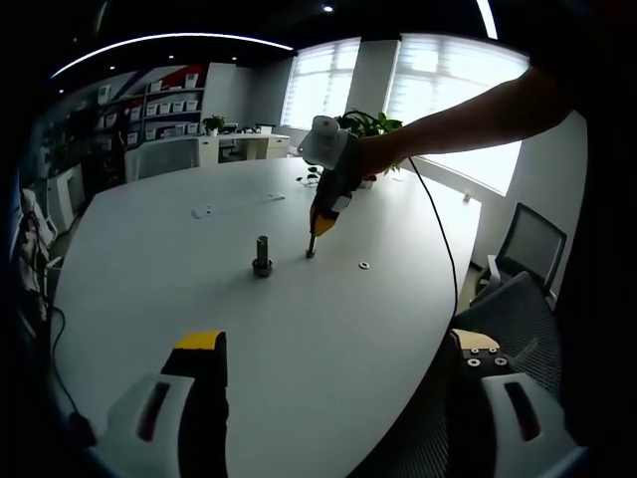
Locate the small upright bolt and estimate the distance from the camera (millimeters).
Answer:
[311,247], 410 millimeters

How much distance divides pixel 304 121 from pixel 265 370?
156.38 inches

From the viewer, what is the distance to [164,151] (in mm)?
756

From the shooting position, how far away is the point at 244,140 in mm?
3009

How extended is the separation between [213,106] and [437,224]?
530.0 centimetres

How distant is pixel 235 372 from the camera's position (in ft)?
0.631

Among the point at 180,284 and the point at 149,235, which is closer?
the point at 180,284

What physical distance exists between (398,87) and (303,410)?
117.06 inches

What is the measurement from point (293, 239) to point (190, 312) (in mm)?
270

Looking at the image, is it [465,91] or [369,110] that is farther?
[369,110]

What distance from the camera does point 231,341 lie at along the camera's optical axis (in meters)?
0.228

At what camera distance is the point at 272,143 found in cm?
287.5

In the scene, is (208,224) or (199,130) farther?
(199,130)

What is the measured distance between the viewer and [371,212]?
0.698 meters

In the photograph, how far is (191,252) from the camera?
0.351m

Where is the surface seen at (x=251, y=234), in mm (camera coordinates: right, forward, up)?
(-178, 446, 20)

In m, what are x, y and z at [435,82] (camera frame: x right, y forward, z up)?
(1.218, 1.701, 1.886)

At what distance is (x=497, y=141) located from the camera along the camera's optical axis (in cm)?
22.0
